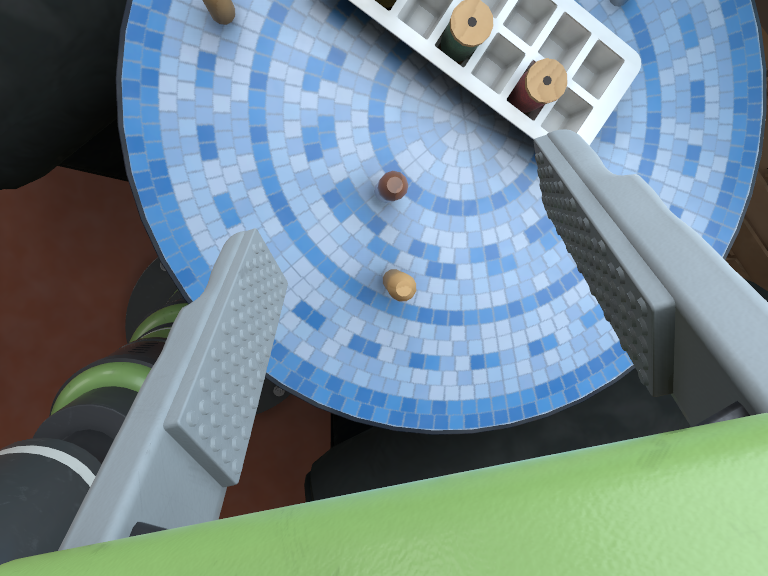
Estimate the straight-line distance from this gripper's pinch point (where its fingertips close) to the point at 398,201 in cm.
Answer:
27.8

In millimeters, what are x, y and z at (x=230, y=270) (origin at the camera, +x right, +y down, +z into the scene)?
(-40, -5, 126)

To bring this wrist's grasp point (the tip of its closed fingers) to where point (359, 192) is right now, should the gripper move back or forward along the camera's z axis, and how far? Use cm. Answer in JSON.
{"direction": "forward", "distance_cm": 26.8}

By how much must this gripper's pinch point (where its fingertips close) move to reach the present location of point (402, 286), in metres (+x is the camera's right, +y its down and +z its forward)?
(0.010, 0.022, 0.220)

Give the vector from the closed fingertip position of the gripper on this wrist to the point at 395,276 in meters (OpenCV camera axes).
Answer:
(0.005, 0.014, 0.224)

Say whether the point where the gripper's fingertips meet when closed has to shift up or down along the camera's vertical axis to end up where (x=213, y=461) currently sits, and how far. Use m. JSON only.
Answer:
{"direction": "down", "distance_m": 0.057}

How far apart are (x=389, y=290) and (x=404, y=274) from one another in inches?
0.66

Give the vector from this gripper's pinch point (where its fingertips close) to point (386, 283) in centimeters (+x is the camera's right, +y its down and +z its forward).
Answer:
(-0.2, 1.9, 24.9)

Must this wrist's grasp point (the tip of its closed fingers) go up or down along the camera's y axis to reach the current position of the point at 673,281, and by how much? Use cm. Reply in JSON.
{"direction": "down", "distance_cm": 2.2}

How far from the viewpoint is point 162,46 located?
382mm

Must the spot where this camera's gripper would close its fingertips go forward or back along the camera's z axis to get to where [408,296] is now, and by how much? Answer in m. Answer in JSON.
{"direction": "forward", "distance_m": 0.223}

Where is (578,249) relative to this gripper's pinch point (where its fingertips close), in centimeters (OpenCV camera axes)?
(3.9, 1.4, -3.6)

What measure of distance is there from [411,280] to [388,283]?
0.02 metres

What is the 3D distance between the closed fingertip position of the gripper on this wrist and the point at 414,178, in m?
0.28

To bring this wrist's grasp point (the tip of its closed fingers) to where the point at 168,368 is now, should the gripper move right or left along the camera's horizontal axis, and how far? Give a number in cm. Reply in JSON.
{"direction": "left", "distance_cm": 4.9}

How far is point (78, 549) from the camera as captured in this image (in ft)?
0.19

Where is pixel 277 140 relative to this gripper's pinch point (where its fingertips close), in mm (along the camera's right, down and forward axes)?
(-92, -99, 256)

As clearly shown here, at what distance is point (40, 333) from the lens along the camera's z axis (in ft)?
3.54

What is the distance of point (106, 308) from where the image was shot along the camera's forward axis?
1.09 m

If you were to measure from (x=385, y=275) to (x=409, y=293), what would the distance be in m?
0.05
